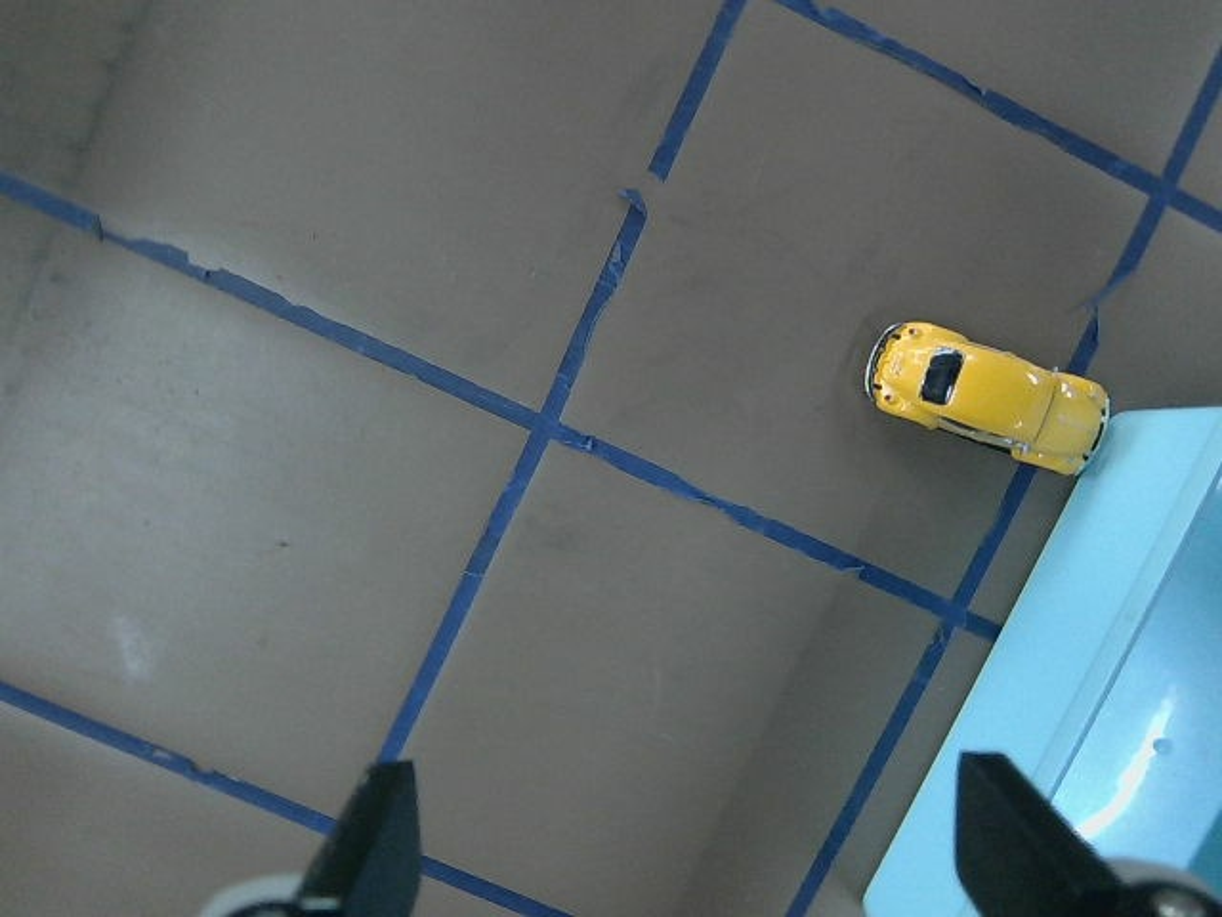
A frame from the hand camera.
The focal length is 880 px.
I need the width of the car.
4.3 cm
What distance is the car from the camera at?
41.7 cm
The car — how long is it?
11.6 cm
